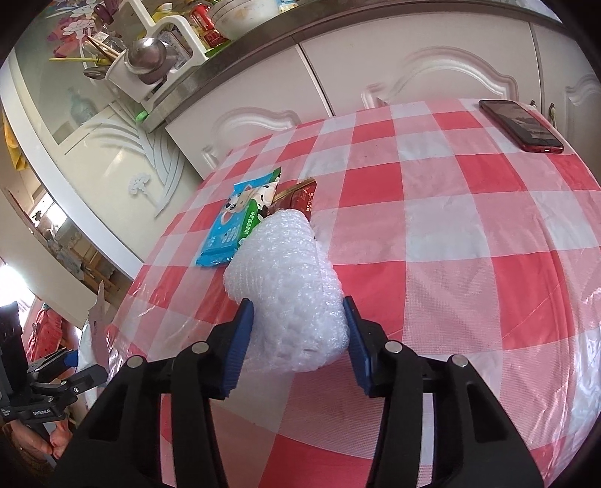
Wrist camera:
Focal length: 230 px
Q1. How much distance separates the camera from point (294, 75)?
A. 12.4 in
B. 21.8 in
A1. A. 12.4 in

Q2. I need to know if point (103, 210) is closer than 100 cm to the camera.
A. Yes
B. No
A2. A. Yes

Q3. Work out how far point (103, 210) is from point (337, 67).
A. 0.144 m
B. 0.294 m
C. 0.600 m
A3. C. 0.600 m

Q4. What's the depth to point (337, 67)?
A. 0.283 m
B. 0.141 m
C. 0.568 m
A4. A. 0.283 m

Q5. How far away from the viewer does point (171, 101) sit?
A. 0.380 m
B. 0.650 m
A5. A. 0.380 m

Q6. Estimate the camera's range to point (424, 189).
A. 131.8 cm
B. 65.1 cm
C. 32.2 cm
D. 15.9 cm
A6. D. 15.9 cm

